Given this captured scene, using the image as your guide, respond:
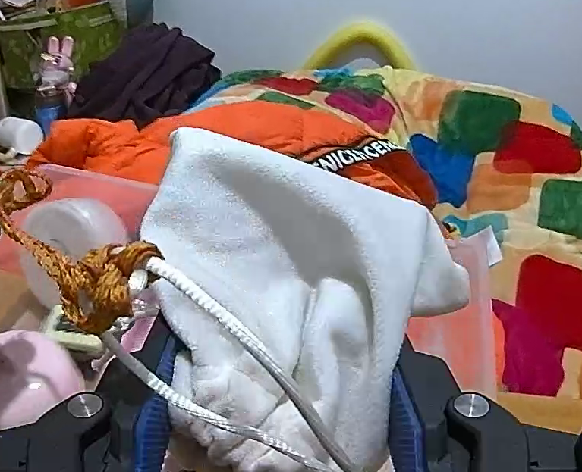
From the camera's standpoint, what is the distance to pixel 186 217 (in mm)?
121

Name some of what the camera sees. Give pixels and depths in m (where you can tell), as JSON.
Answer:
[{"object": "patchwork blanket", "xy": [547, 214], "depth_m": 0.601}, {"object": "pink ceramic pig", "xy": [20, 380], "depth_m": 0.175}, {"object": "white fleece drawstring pouch", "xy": [304, 259], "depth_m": 0.114}, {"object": "orange braided cord", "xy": [54, 259]}]

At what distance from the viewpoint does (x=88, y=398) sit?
0.08 m

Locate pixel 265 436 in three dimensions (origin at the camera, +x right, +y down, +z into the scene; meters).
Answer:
(-0.005, 0.043, 0.095)

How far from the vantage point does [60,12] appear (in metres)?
1.38

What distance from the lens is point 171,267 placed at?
4.12 inches

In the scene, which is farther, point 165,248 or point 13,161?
point 13,161

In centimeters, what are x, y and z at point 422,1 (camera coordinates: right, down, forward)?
(47.2, -81.7, 146.2)

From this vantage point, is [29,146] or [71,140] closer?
[71,140]

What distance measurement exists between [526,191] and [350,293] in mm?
643

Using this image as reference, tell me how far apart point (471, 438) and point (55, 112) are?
45.60 inches

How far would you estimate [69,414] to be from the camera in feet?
0.24

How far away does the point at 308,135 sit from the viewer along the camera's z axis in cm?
40.2

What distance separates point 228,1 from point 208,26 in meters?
0.14

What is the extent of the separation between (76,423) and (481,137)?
836 millimetres

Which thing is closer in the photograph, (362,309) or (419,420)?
(419,420)

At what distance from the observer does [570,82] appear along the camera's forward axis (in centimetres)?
145.4

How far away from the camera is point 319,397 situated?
98mm
